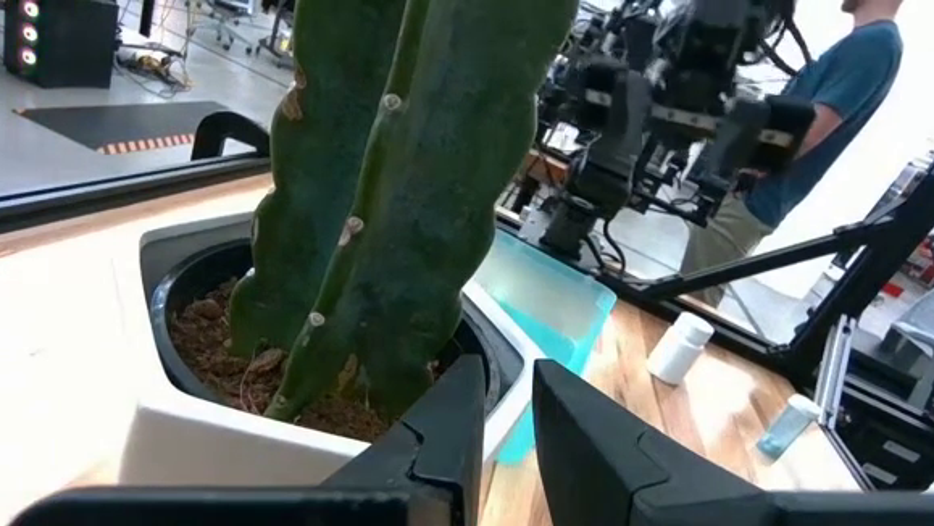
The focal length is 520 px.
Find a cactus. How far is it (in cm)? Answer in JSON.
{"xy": [449, 131], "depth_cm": 13.5}
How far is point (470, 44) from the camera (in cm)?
12.7
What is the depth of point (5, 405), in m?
0.258
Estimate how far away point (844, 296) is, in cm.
67.4
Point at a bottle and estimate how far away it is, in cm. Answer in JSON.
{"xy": [800, 413], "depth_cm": 49.4}
